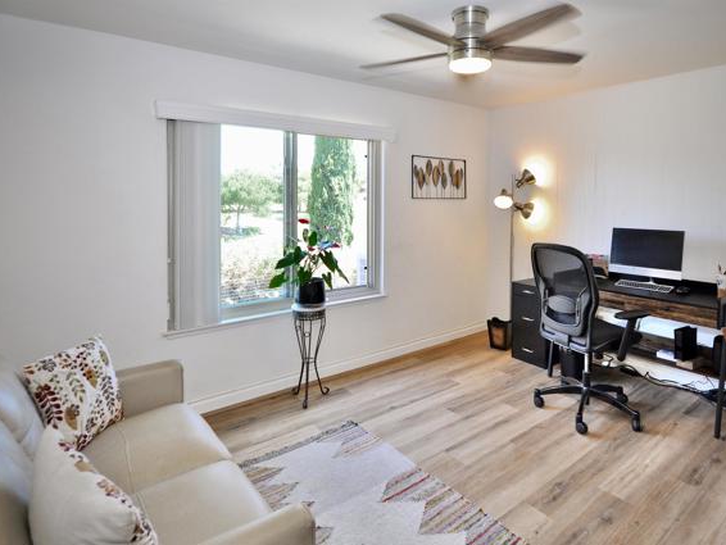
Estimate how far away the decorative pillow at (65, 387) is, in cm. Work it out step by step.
Edges: (45, 356), (84, 448)
True size ≈ 44.6 cm
Size in the image = √((84 - 45)² + (448 - 356)²) = 100 px
Focal length ≈ 360 px
Distance = focal length × true size / size in the image = 360 × 44.6 / 100 = 160.6 cm
